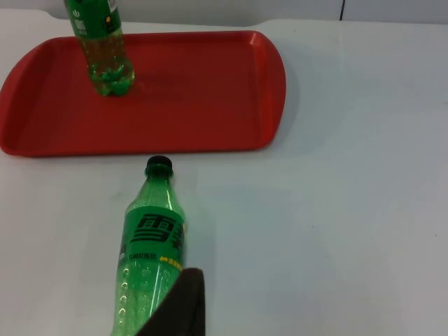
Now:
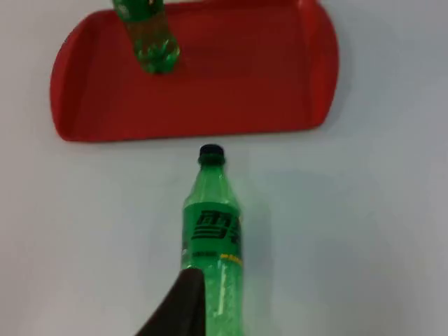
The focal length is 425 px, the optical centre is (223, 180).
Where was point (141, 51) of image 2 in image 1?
[95, 71]
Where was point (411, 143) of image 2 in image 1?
[353, 164]
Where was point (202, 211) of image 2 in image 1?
[145, 215]
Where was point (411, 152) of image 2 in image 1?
[352, 171]
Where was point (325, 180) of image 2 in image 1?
[271, 195]
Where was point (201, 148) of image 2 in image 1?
[149, 159]
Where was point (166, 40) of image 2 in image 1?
[122, 65]
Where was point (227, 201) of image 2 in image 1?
[171, 208]
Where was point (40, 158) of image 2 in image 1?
out of view
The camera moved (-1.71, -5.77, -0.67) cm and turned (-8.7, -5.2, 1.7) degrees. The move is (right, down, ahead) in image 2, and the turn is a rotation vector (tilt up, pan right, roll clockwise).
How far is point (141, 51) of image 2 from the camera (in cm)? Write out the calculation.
Same point in image 1: (95, 71)
Lens distortion: small
Corrected for the turn = (95, 71) rotated by (8.7, 5.2, -1.7) degrees = (127, 6)
Parallax in y = 6 - 51 = -45 px
Pixels from centre = 6 - 180 = -174 px
Depth = (focal length * move down - pixels from centre * move ahead) / parallax = (425 * (-5.77) - (-174) * (-0.67)) / (-45) = (-2452.25 - 116.58) / (-45) = -2568.83 / (-45) = 57.1 cm
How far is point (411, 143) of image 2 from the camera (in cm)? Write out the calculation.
Same point in image 1: (353, 164)
Lens distortion: small
Corrected for the turn = (353, 164) rotated by (8.7, 5.2, -1.7) degrees = (398, 92)
Parallax in y = 92 - 143 = -51 px
Pixels from centre = 92 - 180 = -88 px
Depth = (focal length * move down - pixels from centre * move ahead) / parallax = (425 * (-5.77) - (-88) * (-0.67)) / (-51) = (-2452.25 - 58.96) / (-51) = -2511.21 / (-51) = 49.2 cm
